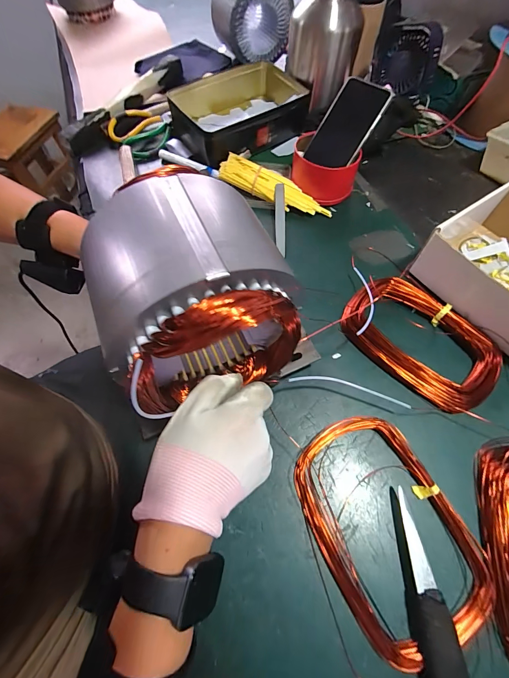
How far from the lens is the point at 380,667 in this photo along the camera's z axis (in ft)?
0.848

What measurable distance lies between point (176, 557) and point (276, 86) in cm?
73.7

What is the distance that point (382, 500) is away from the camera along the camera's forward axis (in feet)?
1.016

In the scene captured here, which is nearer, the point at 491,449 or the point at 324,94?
the point at 491,449

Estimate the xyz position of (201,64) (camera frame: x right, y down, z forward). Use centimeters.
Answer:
(-12.1, -64.8, 67.2)

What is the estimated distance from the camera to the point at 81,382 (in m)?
0.503

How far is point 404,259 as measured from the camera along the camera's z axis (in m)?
0.432

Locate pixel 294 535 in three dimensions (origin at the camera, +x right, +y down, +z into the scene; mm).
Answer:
(38, 178, 302)

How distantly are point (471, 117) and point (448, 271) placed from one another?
40.9 cm

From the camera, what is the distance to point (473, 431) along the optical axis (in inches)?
13.02

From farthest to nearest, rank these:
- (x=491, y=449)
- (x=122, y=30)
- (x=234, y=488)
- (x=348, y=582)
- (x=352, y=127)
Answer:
(x=122, y=30)
(x=352, y=127)
(x=491, y=449)
(x=348, y=582)
(x=234, y=488)

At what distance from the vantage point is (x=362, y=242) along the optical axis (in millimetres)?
446

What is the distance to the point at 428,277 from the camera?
1.313 ft

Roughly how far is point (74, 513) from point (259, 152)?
0.582 meters

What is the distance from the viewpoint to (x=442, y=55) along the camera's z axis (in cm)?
54.9

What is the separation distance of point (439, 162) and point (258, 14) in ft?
1.606

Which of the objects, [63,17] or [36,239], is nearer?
[36,239]

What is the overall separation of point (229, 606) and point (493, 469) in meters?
0.276

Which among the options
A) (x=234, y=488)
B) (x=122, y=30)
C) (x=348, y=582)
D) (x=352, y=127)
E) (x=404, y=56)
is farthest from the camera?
(x=122, y=30)

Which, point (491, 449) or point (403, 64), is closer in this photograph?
point (491, 449)

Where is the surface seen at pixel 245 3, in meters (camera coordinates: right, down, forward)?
(-0.016, -0.670, 0.556)

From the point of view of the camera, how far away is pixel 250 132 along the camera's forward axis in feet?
1.561

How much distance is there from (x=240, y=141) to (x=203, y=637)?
60.7 cm
